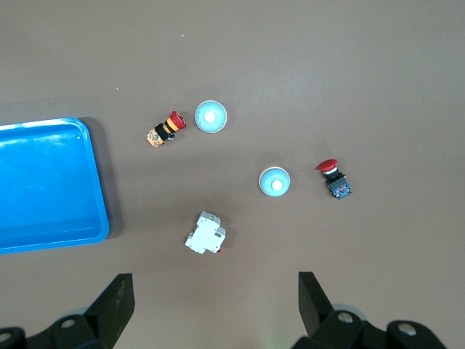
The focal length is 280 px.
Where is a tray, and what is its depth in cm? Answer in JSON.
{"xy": [52, 206], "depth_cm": 60.8}
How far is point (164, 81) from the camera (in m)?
0.555
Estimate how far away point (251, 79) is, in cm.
55.3
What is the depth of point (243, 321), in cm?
66.6
